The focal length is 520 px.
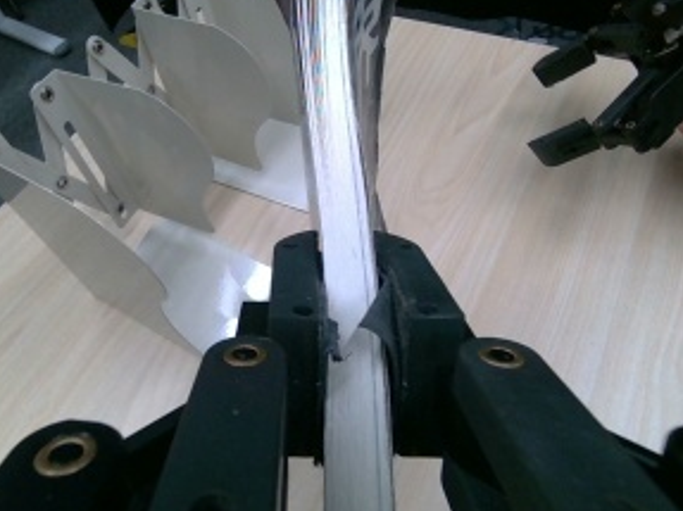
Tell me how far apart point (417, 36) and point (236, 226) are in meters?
0.281

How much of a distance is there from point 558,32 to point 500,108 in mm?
1105

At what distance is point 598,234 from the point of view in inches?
15.35

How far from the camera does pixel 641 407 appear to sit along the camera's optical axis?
323mm

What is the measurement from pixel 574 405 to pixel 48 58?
202.9cm

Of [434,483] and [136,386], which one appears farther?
[136,386]

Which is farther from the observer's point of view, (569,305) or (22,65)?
(22,65)

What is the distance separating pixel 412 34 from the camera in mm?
533

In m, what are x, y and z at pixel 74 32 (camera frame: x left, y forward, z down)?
(0.950, 1.749, -0.798)

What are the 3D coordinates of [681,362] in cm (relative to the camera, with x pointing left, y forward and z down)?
(-20.9, 33.6, 6.6)

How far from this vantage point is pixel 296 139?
1.525ft

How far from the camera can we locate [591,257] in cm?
37.9

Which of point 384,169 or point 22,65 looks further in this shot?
point 22,65

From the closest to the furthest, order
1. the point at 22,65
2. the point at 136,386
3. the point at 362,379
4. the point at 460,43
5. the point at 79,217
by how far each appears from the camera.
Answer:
the point at 362,379 < the point at 79,217 < the point at 136,386 < the point at 460,43 < the point at 22,65

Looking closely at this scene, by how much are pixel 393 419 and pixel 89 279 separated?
0.323 metres

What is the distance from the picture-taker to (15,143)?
1448 millimetres

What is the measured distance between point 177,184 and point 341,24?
251mm

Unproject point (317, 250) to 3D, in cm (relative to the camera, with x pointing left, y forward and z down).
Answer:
(0.5, 10.3, -0.1)

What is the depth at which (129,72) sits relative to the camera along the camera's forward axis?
0.353 meters

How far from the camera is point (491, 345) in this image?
0.077 m

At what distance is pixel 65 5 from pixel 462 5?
1.468 meters

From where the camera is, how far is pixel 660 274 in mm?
369

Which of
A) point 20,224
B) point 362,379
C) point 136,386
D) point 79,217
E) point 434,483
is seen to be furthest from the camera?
point 20,224
